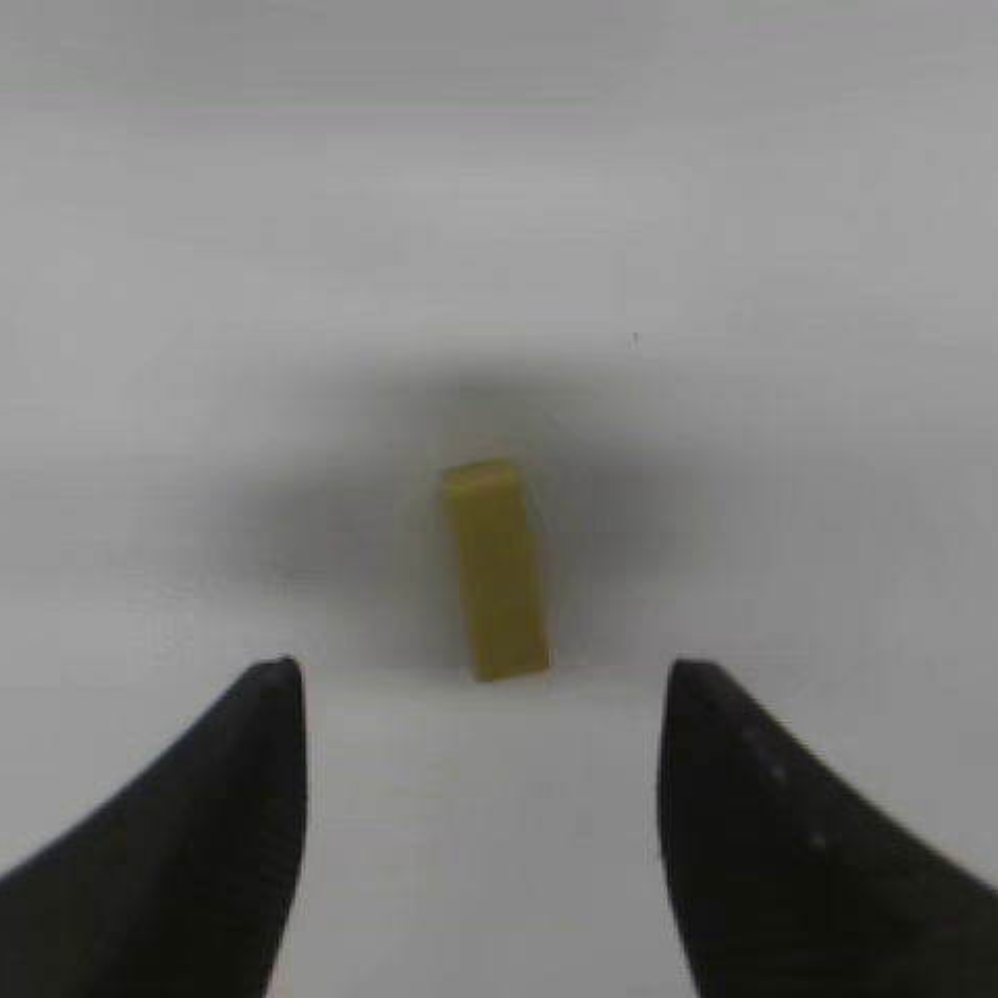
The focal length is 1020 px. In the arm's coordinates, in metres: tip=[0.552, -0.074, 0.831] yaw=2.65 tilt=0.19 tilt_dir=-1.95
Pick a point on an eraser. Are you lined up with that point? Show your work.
Eraser: pixel (495, 568)
Going straight down, the gripper lands at: (484, 635)
Gap right in the picture ≈ 0.002 m
Gap up in the picture ≈ 0.011 m
Picture right, in the arm's axes = (cos(yaw), sin(yaw)) = (cos(2.65), sin(2.65)) = (-0.882, 0.472)
Picture up, in the arm's axes = (-sin(yaw), cos(yaw)) = (-0.472, -0.882)
Move = gap right × picture right + gap up × picture up = 0.002 × (-0.882, 0.472) + 0.011 × (-0.472, -0.882) = (-0.007, -0.009) m
Target = tip + move = (0.552, -0.074) + (-0.007, -0.009) = (0.545, -0.083) m
Length of the move = √((-0.007)² + (-0.009)²) = 0.011 m
Lined up (within 0.02 m)? 0.011 < 0.02, so yes
